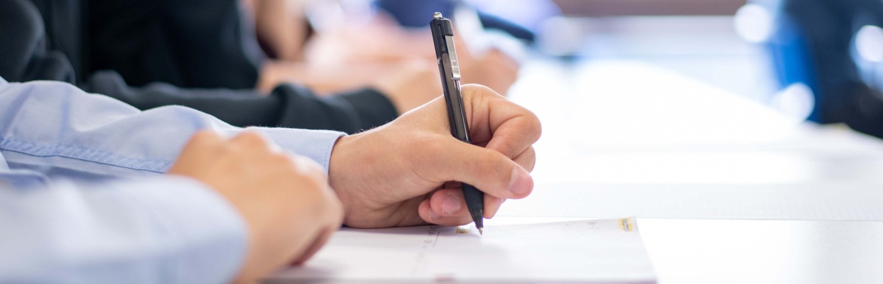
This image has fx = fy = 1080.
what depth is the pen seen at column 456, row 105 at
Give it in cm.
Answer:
The pen seen at column 456, row 105 sits about 64.6 centimetres away.
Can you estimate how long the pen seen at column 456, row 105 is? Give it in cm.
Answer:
About 13.8 centimetres, I think.
